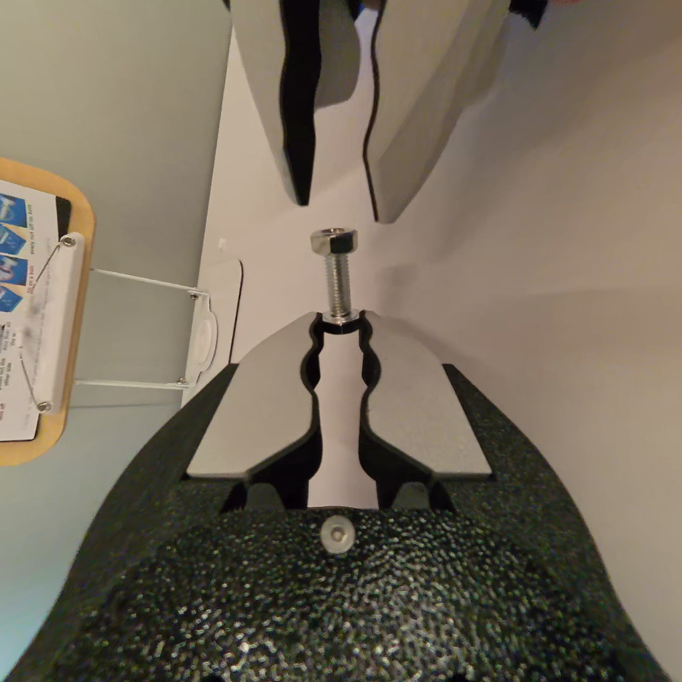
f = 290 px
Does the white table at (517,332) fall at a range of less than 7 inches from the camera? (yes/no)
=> yes
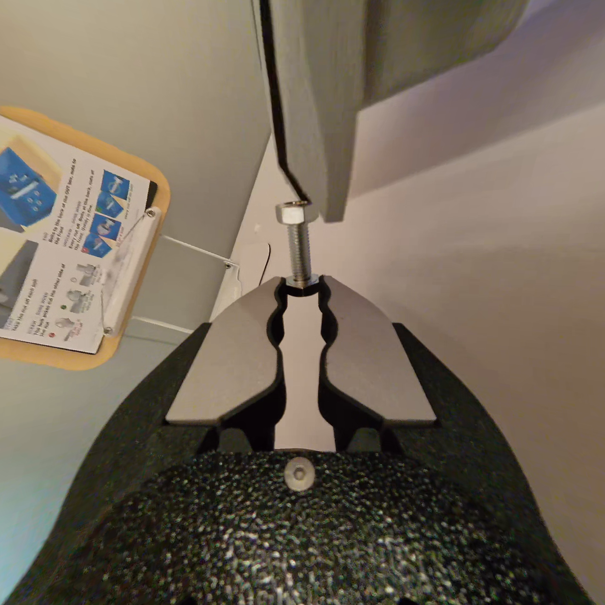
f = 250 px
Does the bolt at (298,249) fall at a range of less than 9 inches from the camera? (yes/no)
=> yes
